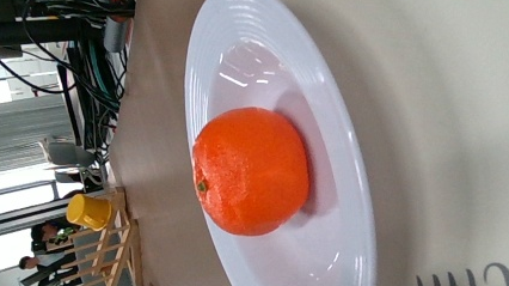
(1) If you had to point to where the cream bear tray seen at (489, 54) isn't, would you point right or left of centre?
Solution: Left
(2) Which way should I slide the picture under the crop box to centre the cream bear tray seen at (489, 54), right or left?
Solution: Left
